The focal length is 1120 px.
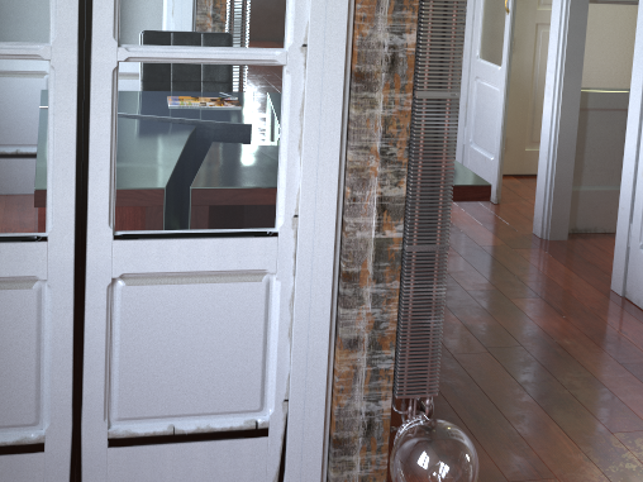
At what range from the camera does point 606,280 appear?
489cm

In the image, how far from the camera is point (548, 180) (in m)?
5.36

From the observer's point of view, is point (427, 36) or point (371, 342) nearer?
point (427, 36)

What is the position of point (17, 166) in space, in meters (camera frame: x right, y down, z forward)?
(-0.70, -0.17, 2.62)

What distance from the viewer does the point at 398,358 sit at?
2943 millimetres

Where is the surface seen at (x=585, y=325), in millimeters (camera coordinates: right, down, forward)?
(1014, 322, 4356)

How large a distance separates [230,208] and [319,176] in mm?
230

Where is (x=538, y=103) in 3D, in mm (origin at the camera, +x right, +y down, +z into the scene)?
(1289, -813, 6572)

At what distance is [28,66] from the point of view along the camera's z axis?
2.56 m

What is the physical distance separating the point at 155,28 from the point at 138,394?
91 centimetres

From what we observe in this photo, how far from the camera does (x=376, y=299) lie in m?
2.89

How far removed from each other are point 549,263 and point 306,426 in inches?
94.4

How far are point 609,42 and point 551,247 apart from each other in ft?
3.39

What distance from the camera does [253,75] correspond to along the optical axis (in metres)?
2.68

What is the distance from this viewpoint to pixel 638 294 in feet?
15.0

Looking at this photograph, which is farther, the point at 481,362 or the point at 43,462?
the point at 481,362

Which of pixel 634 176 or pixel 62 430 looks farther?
pixel 634 176

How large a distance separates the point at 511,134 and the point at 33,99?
439 centimetres

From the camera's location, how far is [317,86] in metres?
2.70

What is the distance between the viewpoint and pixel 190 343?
112 inches

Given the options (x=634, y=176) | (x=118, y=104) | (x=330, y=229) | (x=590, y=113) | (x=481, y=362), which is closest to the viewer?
(x=118, y=104)

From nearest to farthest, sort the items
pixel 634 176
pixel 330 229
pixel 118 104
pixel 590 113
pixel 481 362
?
pixel 118 104
pixel 330 229
pixel 481 362
pixel 634 176
pixel 590 113

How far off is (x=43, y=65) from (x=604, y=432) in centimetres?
202
